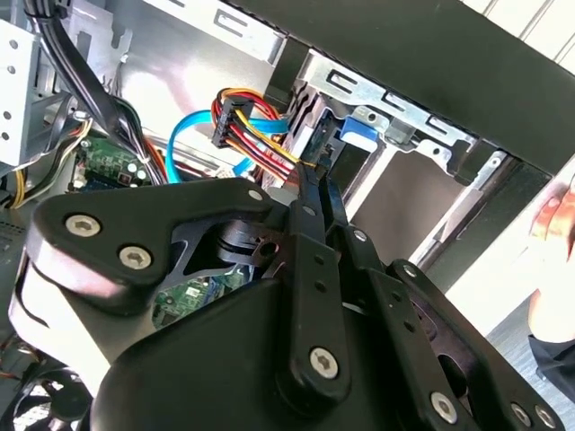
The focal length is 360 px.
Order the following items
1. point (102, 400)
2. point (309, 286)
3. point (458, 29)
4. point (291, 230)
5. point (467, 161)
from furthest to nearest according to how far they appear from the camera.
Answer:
1. point (467, 161)
2. point (458, 29)
3. point (291, 230)
4. point (309, 286)
5. point (102, 400)

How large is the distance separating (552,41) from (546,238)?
18.5cm

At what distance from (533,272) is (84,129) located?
1.593 feet

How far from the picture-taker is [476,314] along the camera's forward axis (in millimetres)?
444

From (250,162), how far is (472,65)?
0.559 feet

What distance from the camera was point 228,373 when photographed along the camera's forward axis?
6.2cm

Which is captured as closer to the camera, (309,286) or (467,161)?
(309,286)

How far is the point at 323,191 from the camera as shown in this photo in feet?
0.486

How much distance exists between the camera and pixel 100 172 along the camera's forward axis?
321 mm

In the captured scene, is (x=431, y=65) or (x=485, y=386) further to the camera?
(x=431, y=65)

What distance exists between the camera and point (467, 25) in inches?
4.98

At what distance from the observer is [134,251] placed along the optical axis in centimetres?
7.2

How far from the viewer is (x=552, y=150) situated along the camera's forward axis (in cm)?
15.0

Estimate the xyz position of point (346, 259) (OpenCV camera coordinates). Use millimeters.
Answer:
(19, 15, 114)

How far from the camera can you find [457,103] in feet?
0.460

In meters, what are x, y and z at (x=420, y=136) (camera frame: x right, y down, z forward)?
(0.062, -0.036, 0.163)

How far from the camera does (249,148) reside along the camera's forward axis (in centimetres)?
16.1

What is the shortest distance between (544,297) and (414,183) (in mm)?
308

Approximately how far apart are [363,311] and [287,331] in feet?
0.102

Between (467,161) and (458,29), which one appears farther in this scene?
(467,161)

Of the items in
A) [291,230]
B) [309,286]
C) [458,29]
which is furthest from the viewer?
[458,29]

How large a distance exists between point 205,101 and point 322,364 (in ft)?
0.930

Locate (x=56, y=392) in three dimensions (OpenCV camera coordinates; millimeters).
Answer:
(-221, 172, 338)
